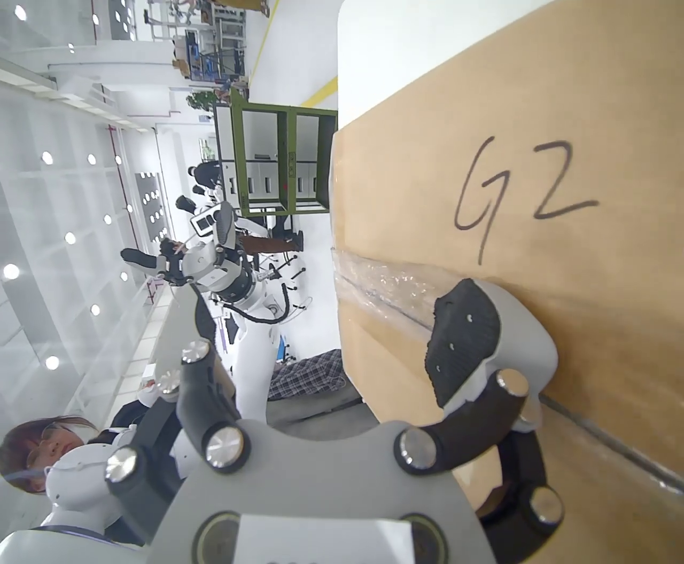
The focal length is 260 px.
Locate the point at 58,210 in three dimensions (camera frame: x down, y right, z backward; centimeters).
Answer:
(-124.8, -548.9, -478.6)

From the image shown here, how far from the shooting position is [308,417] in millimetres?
761

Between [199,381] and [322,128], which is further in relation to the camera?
[322,128]

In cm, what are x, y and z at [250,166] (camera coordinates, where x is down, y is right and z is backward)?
(-73.2, -56.6, -174.7)

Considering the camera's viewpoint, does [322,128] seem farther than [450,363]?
Yes

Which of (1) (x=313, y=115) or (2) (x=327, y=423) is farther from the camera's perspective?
(1) (x=313, y=115)

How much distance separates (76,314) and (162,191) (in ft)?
11.015

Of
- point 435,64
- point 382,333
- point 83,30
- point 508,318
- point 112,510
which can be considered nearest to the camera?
point 508,318

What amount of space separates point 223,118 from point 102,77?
18.708ft

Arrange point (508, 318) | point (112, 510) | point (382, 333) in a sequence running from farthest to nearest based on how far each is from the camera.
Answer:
point (112, 510), point (382, 333), point (508, 318)

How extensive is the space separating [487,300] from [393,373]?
0.122 m

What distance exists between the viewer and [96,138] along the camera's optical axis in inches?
228.22

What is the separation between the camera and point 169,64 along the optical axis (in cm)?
499.4

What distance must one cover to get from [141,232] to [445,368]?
8.292 m

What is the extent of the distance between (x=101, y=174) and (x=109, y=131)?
4.111 ft

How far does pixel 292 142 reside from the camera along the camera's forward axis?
60.76 inches

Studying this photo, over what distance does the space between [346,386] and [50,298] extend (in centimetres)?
647.1

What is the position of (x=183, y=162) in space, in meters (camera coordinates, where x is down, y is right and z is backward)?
(-2.675, -3.596, -6.060)

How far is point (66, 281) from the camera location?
15.954ft

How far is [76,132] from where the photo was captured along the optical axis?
17.070 feet

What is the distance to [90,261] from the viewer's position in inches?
214.99

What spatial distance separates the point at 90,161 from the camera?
5.621m

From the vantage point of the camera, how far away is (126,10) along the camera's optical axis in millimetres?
4450
